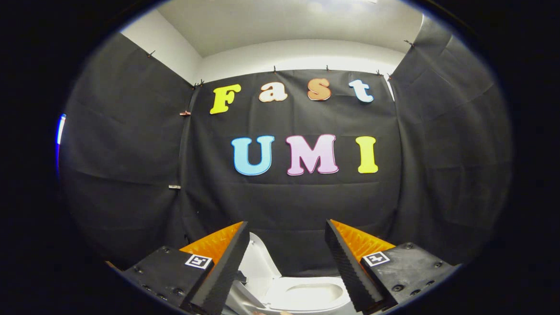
Q: For this image, is the camera closer to the spot at pixel (199, 105) or not, when compared with the spot at pixel (421, 135)?
a) Yes
b) No
A: b
Q: the depth at the spot at pixel (332, 269)?
a) 0.8 meters
b) 0.3 meters
c) 0.5 meters
d) 0.2 meters
A: a
Q: Depth reading at the spot at pixel (253, 102)?
a) 0.7 meters
b) 4.4 meters
c) 1.3 meters
d) 2.4 meters
A: c
Q: Roughly how far is the spot at pixel (320, 57) from the spot at pixel (332, 269) in the actual scene?
a) 2.7 meters
b) 1.4 meters
A: a
Q: Measure the straight-line distance from the spot at pixel (237, 58) to the spot at pixel (199, 105).
a) 3.1 meters
b) 1.4 meters
A: b
Q: What's the distance from my viewpoint to the spot at pixel (320, 57)?
a) 1.7 meters
b) 1.1 meters
A: a
Q: I need to know: is the spot at pixel (343, 192) over 0.72 meters from the camera?
a) No
b) Yes
A: b
Q: what depth is the spot at pixel (237, 58) at
a) 14.4 meters
b) 7.5 meters
c) 3.9 meters
d) 2.0 meters
A: d
